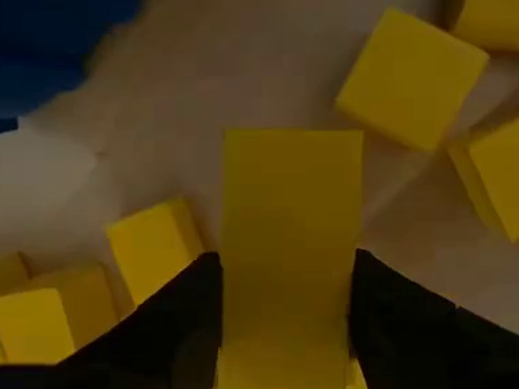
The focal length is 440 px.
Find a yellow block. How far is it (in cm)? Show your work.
Position in the image: (419, 68)
Edge pixels: (382, 134), (438, 30)
Span in pixels = √((438 - 382)² + (134 - 30)²) = 118 px
Real span ≈ 3.0 cm
Depth = focal length × real span / span in pixels = 440 × 3.0 / 118 = 11.2 cm
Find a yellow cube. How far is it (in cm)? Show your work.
Position in the image: (156, 246)
Edge pixels: (119, 266), (197, 234)
Span in pixels = √((197 - 119)² + (266 - 234)²) = 84 px
Real span ≈ 3.0 cm
Depth = focal length × real span / span in pixels = 440 × 3.0 / 84 = 15.7 cm
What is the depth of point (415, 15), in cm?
14.3
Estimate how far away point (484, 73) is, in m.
0.141
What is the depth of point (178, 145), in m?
0.167
